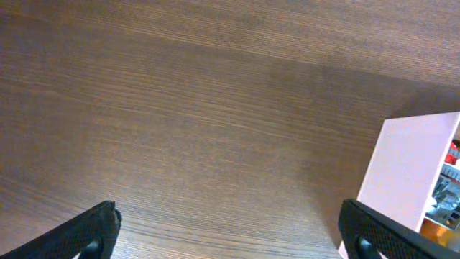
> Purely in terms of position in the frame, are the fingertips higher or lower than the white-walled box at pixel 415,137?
The fingertips are lower in the frame.
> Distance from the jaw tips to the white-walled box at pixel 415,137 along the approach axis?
It's 14.5 centimeters.
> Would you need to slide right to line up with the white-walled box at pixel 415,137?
Yes.
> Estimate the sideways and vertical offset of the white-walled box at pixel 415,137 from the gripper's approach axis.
The gripper should go 19.5 centimeters to the right and 4.2 centimeters down.
